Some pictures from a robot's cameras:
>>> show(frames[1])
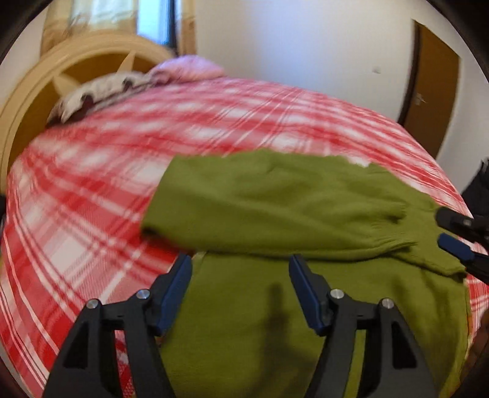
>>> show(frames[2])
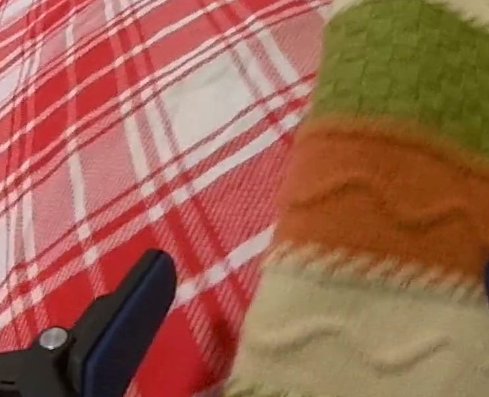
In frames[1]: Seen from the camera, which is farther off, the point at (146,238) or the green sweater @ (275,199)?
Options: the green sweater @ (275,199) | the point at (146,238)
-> the green sweater @ (275,199)
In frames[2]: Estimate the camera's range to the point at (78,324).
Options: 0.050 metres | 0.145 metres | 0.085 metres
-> 0.085 metres
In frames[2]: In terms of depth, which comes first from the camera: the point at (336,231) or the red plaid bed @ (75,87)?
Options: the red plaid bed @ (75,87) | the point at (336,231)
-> the point at (336,231)
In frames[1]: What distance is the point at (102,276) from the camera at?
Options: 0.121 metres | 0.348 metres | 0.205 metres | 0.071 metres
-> 0.121 metres
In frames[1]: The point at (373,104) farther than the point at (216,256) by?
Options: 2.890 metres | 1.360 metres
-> 1.360 metres
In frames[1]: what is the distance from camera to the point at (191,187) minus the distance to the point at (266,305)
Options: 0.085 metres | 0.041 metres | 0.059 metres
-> 0.059 metres
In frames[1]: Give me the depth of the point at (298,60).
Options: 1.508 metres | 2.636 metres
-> 1.508 metres
